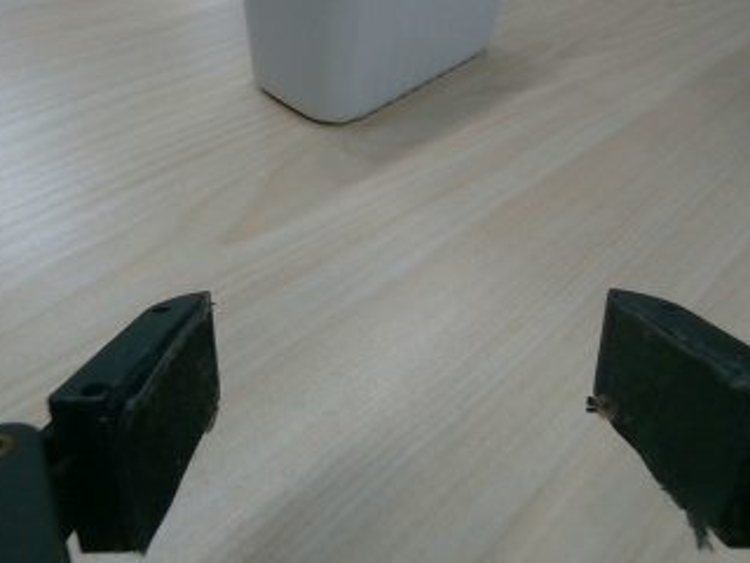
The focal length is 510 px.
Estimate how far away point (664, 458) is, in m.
0.079
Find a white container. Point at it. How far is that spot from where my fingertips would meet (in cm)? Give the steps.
Where the fingertips would meet: pixel (411, 315), depth: about 11.4 cm
White container: pixel (371, 52), depth: about 22.3 cm
Forward = object depth - fingertip depth = 22.3 - 11.4 = 10.9 cm
Right of the fingertips: about -0.8 cm
Down from the fingertips: about -10.8 cm
Straight-line distance = sqrt(forward^2 + right^2 + down^2) = sqrt(10.9^2 + (-0.8)^2 + (-10.8)^2) = 15.4 cm
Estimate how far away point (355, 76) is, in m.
0.226
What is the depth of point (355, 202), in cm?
21.4
